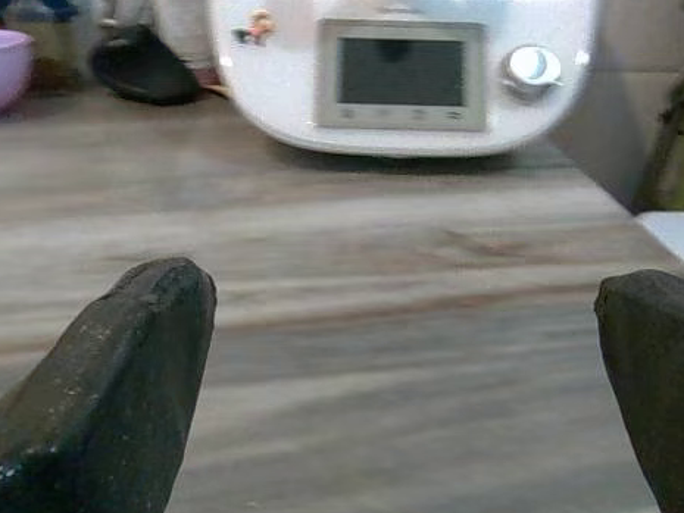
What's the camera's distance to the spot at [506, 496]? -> 18.3 cm.
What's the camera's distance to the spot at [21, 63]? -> 54.6 cm.
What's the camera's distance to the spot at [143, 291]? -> 8.2 cm.
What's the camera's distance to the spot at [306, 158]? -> 47.0 cm.
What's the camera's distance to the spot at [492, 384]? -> 23.2 cm.
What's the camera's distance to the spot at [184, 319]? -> 8.7 cm.
